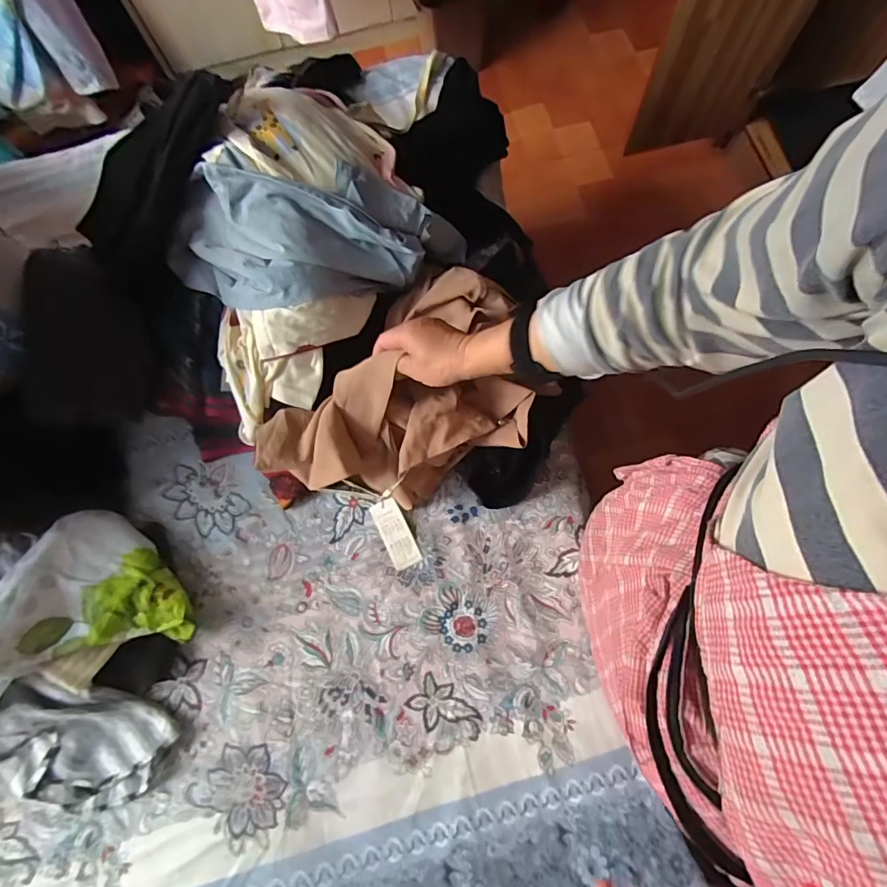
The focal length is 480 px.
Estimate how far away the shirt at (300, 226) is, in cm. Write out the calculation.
Endpoints: (174, 237), (426, 249)
True size ≈ 32.7 cm
Size in the image = √((426 - 174)² + (249 - 237)²) = 252 px
Distance = focal length · true size / size in the image = 480 · 32.7 / 252 = 62.3 cm
